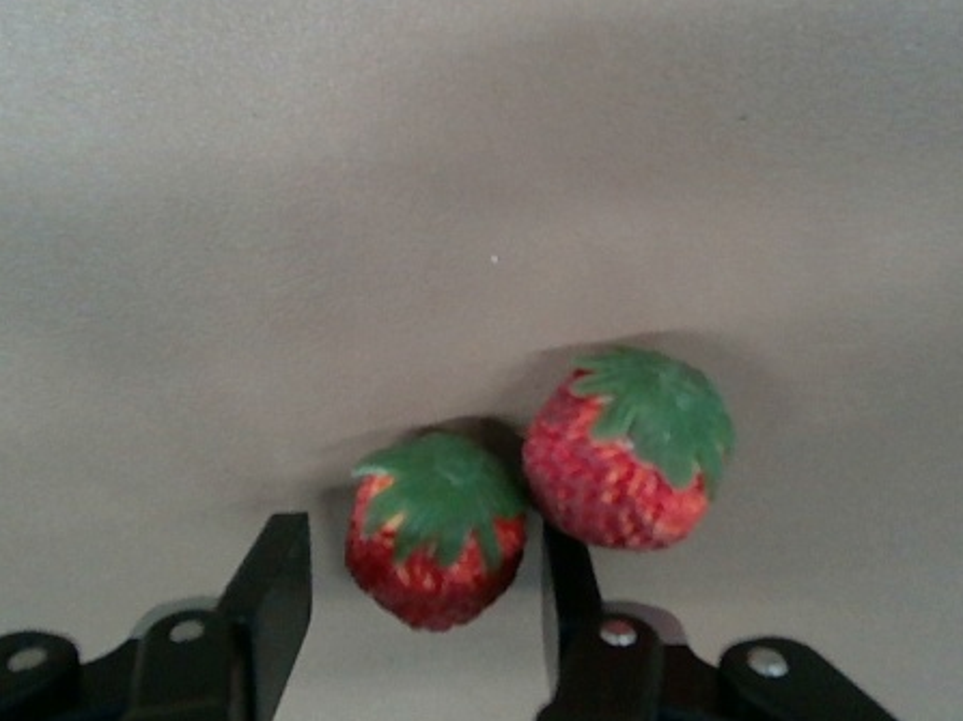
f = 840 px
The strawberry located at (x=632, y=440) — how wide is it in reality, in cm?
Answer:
3.0 centimetres
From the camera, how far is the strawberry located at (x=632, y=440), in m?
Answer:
0.130 metres
